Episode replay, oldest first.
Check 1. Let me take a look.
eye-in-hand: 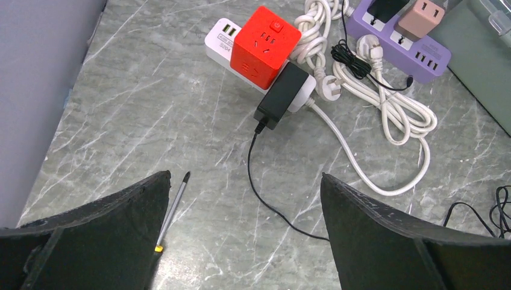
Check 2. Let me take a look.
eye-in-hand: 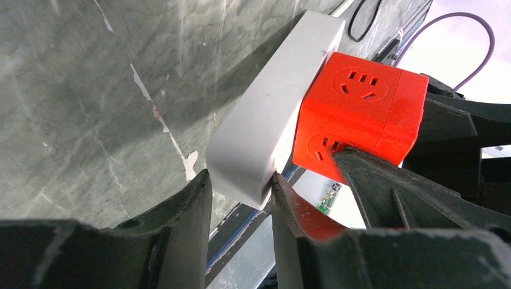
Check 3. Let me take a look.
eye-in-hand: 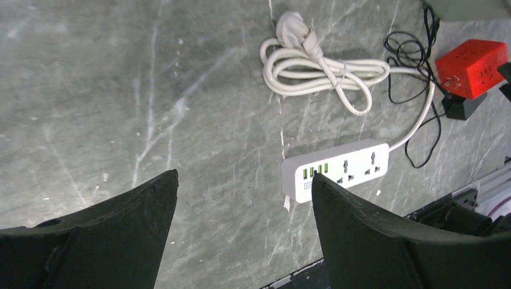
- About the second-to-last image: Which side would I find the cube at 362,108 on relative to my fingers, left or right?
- right
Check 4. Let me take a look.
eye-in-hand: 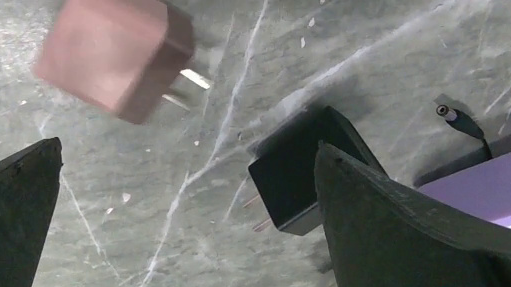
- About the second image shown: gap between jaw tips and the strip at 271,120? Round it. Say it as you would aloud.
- four centimetres
